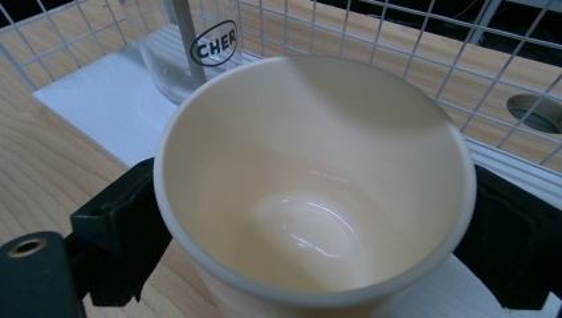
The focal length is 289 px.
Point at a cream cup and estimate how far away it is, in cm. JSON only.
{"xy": [312, 192], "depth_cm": 14.7}
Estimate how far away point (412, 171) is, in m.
0.094
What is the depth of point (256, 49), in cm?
30.1
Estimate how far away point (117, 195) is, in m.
0.068
